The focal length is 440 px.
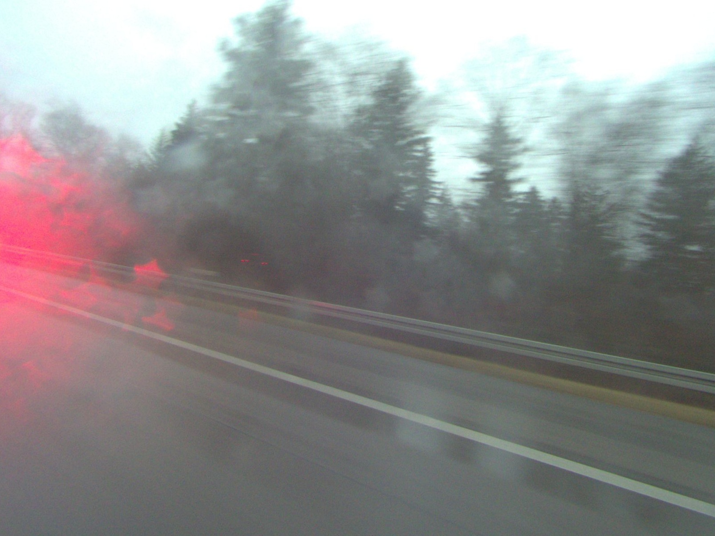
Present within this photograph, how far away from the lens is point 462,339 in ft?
30.5

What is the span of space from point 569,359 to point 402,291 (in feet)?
110

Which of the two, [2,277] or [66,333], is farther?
[2,277]

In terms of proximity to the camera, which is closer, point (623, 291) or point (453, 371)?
point (453, 371)

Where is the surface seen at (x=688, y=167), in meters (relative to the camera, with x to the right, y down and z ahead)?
(1.04, -0.30, 1.34)

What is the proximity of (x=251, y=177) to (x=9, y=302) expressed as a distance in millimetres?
12214

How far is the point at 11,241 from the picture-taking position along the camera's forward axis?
8.56 metres

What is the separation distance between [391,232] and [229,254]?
16862 millimetres

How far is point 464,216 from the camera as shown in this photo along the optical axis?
113 feet

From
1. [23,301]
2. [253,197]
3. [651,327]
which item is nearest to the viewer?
[23,301]

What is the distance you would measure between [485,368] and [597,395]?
2.11m

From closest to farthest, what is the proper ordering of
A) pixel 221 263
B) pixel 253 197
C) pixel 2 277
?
pixel 2 277
pixel 253 197
pixel 221 263

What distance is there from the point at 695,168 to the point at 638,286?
15355 mm

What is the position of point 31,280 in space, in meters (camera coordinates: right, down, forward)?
(-5.29, 0.20, 7.47)

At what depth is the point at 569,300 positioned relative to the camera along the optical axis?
25758 mm

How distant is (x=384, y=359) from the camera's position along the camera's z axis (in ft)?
29.0

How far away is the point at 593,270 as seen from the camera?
14195 millimetres

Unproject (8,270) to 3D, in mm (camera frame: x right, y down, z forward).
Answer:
(-6534, 48, 8620)

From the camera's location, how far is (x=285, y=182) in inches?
745

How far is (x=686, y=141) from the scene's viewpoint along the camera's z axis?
4.89 ft

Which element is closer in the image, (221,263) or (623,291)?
(623,291)

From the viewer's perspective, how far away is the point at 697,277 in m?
12.8

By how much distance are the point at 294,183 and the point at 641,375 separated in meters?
14.6
